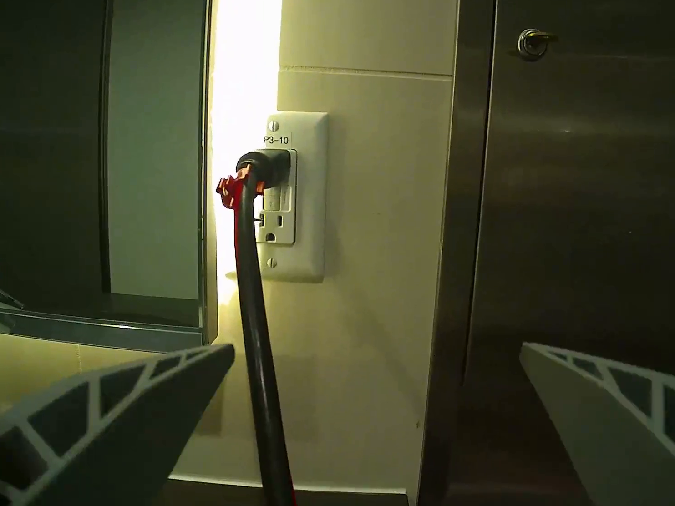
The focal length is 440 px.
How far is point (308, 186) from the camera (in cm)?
31.0
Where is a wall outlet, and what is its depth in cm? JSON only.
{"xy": [290, 233], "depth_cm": 31.3}
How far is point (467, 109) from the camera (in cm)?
30.4
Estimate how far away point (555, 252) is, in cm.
32.5
